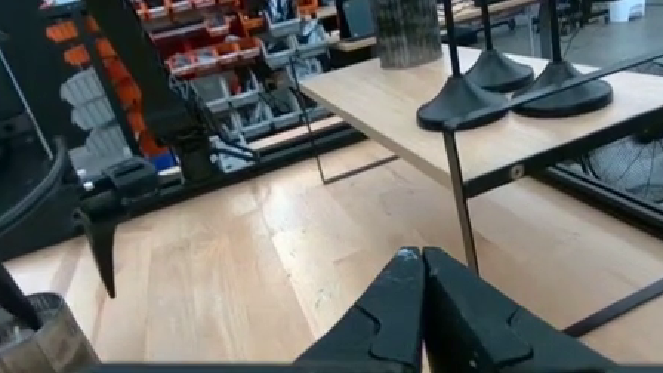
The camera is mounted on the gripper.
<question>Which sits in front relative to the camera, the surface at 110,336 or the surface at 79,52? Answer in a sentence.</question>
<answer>Pretty sure it's the surface at 110,336.</answer>
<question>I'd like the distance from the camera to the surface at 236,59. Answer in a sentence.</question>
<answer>The camera is 2.306 metres from the surface at 236,59.</answer>
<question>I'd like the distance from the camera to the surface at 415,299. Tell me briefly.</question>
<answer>0.075 metres from the camera.</answer>
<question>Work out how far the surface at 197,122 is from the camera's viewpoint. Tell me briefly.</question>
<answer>Roughly 0.694 metres.</answer>
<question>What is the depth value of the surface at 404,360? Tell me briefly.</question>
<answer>Maybe 0.057 metres.</answer>
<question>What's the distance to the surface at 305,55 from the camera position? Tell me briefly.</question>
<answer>Roughly 2.308 metres.</answer>
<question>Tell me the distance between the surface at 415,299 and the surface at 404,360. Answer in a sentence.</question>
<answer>I get 0.019 metres.</answer>
